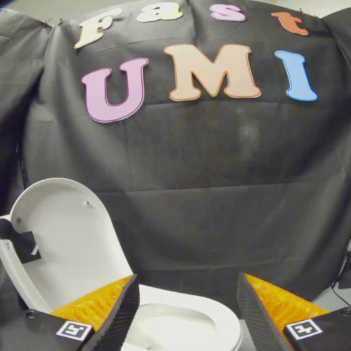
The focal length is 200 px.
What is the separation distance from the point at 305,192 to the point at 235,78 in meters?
0.609

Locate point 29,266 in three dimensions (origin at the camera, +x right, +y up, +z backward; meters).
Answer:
(-0.336, -0.212, -0.326)

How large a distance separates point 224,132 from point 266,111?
0.679 feet

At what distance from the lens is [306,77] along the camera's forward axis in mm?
693

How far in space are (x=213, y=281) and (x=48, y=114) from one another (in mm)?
1145

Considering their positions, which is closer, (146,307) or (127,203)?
(146,307)

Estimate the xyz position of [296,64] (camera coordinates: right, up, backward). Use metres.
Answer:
(0.524, 0.613, -0.687)

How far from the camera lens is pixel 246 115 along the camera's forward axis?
72.5 centimetres

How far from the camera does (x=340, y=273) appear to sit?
696mm

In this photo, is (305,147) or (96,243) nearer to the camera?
(96,243)

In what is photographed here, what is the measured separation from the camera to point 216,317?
1.161 ft

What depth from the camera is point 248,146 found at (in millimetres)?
741

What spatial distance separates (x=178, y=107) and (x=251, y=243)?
2.195ft

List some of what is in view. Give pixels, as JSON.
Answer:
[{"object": "white toilet lid", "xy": [63, 241]}]

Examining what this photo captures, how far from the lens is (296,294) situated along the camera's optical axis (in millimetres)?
652

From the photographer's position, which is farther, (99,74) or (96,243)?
(99,74)

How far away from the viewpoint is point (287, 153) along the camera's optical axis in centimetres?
73.8

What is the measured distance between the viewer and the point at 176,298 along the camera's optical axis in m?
0.447
